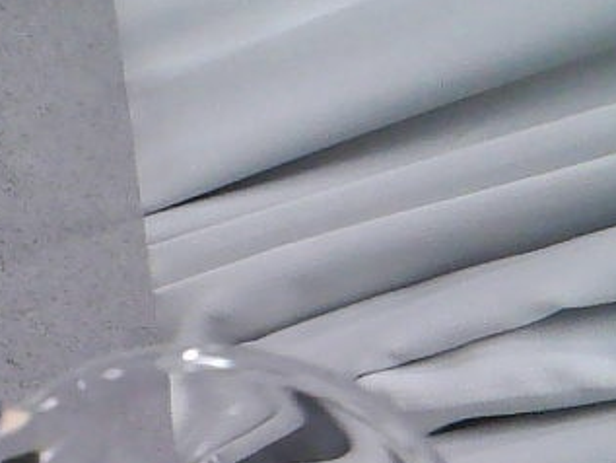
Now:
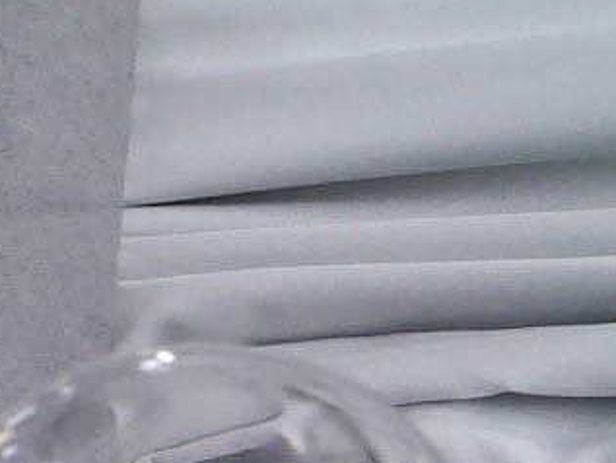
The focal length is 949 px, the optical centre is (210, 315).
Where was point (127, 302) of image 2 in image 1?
[167, 307]
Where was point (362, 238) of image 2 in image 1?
[382, 190]
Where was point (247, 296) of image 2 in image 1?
[282, 274]
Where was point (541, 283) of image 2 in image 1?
[572, 191]
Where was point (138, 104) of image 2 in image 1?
[136, 111]
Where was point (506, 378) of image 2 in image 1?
[557, 296]
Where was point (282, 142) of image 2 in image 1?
[283, 114]
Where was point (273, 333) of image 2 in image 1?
[316, 304]
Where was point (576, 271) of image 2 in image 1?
[605, 171]
